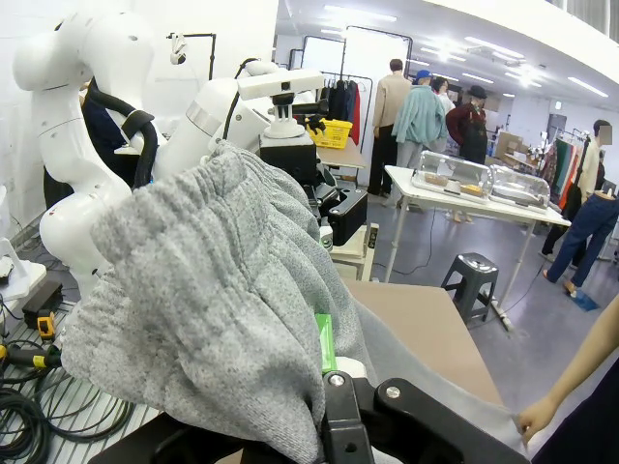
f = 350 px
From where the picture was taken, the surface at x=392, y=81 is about 3.69 meters away.
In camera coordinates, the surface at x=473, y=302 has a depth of 2.06 meters.
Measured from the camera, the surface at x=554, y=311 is 2.34 meters away.
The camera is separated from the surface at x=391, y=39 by 3.86 meters.
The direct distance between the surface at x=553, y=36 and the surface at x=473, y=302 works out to 3.74 meters.
